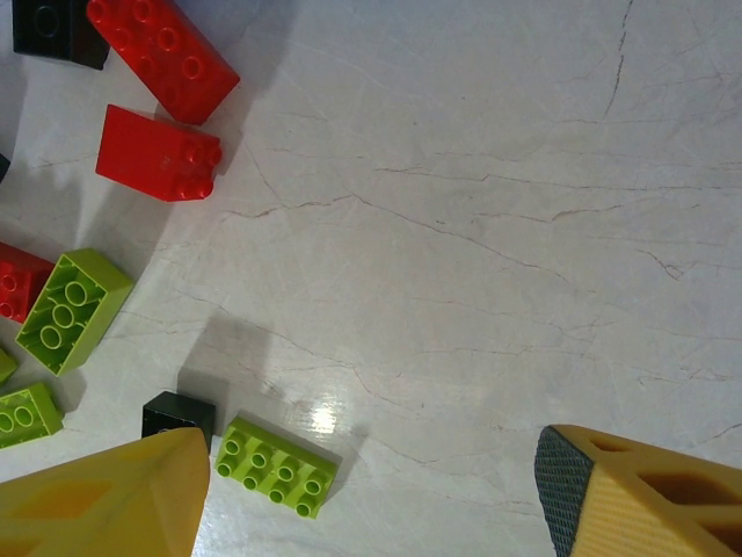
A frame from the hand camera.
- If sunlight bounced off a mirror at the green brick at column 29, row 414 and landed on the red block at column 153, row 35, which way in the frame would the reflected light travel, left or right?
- Right
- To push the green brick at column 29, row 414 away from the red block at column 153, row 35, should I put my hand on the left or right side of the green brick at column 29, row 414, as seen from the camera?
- Right
